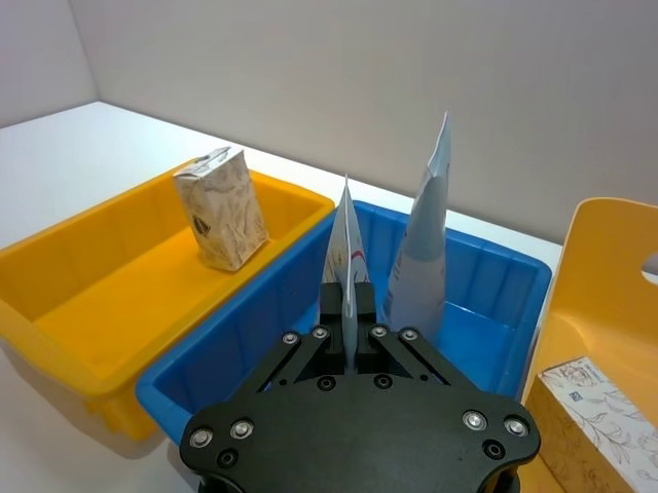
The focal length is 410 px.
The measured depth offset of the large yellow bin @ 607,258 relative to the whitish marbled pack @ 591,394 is 7 centimeters.
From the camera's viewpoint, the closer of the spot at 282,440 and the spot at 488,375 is the spot at 282,440.
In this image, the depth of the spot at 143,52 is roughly 61 centimeters.
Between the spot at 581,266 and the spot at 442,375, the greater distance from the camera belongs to the spot at 581,266.
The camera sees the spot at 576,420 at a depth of 20 centimeters.
